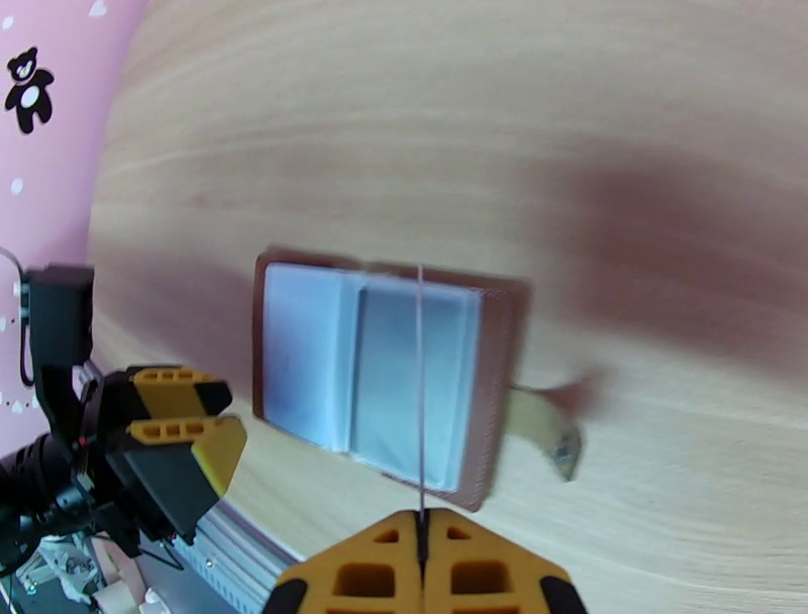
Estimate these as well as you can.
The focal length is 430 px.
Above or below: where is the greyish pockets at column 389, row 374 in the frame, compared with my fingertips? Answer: The greyish pockets at column 389, row 374 appears above the fingertips in the frame.
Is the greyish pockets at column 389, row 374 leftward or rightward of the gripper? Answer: Left for the greyish pockets at column 389, row 374.
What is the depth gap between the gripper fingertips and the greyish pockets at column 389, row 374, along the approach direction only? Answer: Around 10 centimeters forward.
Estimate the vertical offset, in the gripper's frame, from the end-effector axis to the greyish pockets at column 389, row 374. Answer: Move 3 centimeters down.
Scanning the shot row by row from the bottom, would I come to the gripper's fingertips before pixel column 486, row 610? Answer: No.
